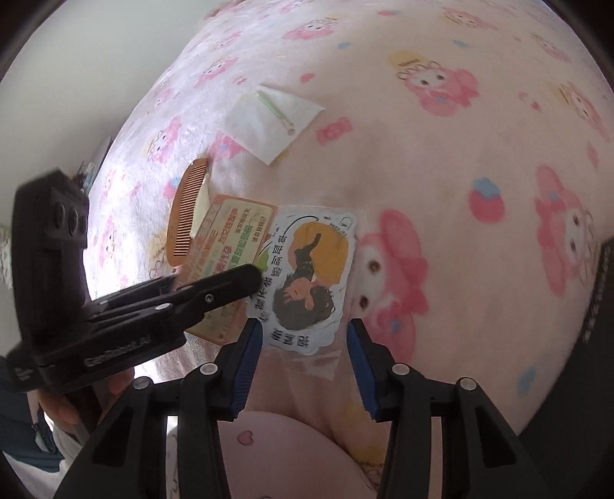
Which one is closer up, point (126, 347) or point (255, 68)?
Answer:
point (126, 347)
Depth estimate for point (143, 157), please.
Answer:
about 29.6 centimeters
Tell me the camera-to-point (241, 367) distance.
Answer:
about 8.2 centimeters
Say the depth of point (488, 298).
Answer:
about 10.7 centimeters
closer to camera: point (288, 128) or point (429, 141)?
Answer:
point (429, 141)
